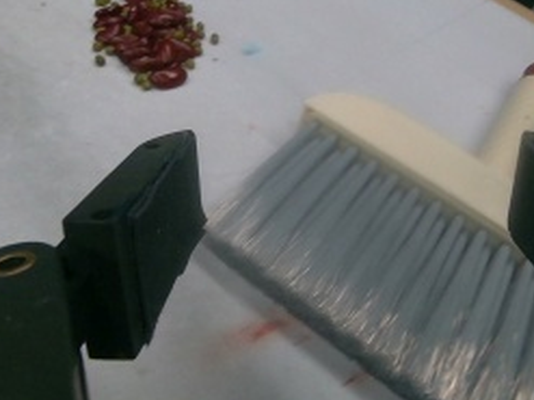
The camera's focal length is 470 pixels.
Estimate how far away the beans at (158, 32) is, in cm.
21.8
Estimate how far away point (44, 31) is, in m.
0.21
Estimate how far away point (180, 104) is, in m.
0.20
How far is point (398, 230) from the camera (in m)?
0.17
